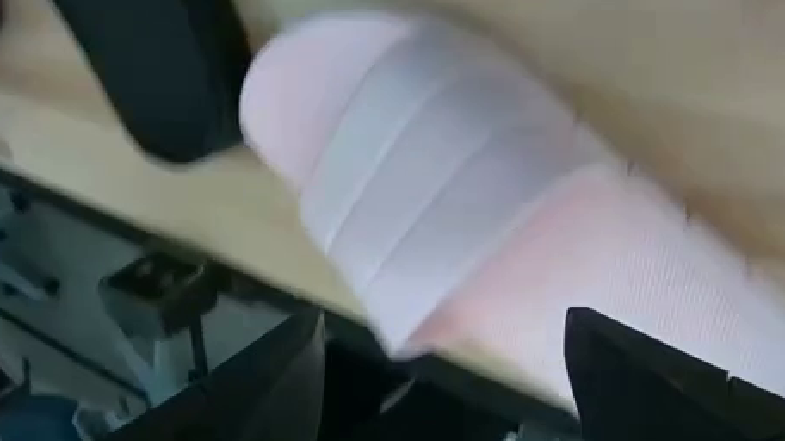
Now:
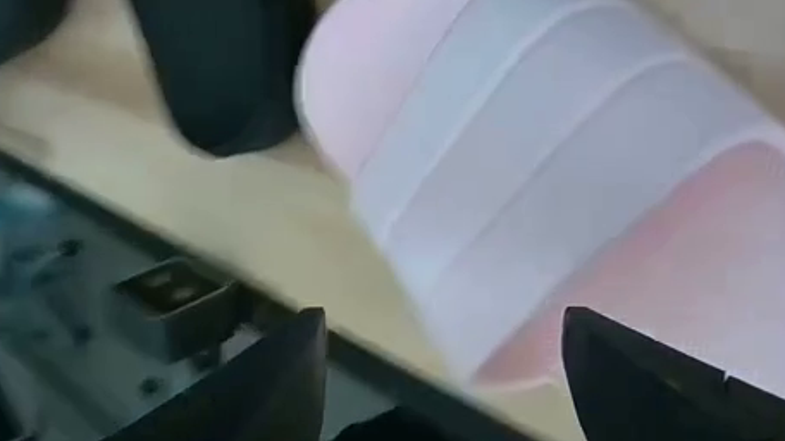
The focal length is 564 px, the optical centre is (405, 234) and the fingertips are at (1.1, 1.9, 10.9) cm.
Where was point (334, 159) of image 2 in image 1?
[282, 171]
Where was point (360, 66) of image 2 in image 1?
[293, 99]
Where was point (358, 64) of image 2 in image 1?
[292, 97]
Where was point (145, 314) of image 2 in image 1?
[136, 301]
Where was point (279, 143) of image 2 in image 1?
[227, 149]
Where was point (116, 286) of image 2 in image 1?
[108, 281]
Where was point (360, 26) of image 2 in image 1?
[290, 68]
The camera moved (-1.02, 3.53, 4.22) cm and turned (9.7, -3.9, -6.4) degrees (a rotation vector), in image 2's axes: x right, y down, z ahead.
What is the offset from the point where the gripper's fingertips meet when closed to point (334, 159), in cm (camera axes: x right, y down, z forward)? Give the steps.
Match in image 1: (282, 171)
Lens distortion: small
With the camera's turn undone = (282, 171) rotated by (-9.7, 3.9, 6.4) degrees = (325, 256)
Shift in y = 256 - 159 = 97 px
Pixels from centre = 256 - 234 = 22 px
Depth = (focal length · move down - pixels from centre · move ahead) / shift = (564 · 3.53 - 22 · 4.22) / 97 = (1990.92 - 92.84) / 97 = 1898.08 / 97 = 19.6 cm
Right of the camera = (x - centre x) · depth / focal length = (334 - 405) · 19.6 / 564 = -2.5 cm
Down from the camera = (y - centre y) · depth / focal length = (159 - 234) · 19.6 / 564 = -2.6 cm
From the fingertips = (right, down, depth) - fingertips = (-2.5, -2.6, 19.6) - (1.1, 1.9, 10.9) = (-3.6, -4.5, 8.7) cm
Between the fingers? no
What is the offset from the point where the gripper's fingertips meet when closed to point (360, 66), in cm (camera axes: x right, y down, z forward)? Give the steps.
Match in image 1: (293, 99)
Lens distortion: small
With the camera's turn undone = (293, 99) rotated by (-9.7, 3.9, 6.4) degrees = (345, 189)
Shift in y = 189 - 66 = 123 px
Pixels from centre = 189 - 234 = -45 px
Depth = (focal length · move down - pixels from centre · move ahead) / shift = (564 · 3.53 - (-45) · 4.22) / 123 = (1990.92 - (-189.9)) / 123 = 2180.82 / 123 = 17.7 cm
Right of the camera = (x - centre x) · depth / focal length = (360 - 405) · 17.7 / 564 = -1.4 cm
Down from the camera = (y - centre y) · depth / focal length = (66 - 234) · 17.7 / 564 = -5.3 cm
From the fingertips = (right, down, depth) - fingertips = (-1.4, -5.3, 17.7) - (1.1, 1.9, 10.9) = (-2.5, -7.2, 6.8) cm
Between the fingers? no
